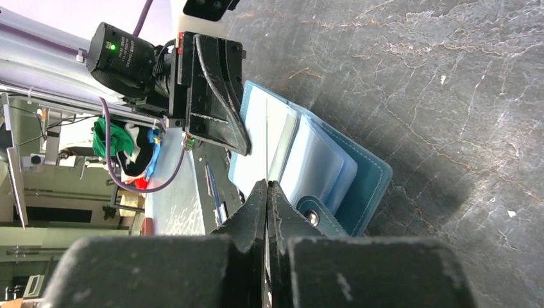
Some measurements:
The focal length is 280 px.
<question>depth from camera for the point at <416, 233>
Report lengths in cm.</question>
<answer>Around 15.8 centimetres.</answer>
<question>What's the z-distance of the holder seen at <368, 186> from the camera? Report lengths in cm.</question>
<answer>Around 15.0 centimetres.</answer>
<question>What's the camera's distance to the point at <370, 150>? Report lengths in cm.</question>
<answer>Around 19.6 centimetres.</answer>
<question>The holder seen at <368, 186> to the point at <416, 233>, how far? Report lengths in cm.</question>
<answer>Around 4.2 centimetres.</answer>
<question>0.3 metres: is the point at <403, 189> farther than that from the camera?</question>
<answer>No.</answer>
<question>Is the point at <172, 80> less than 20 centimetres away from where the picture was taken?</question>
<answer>No.</answer>
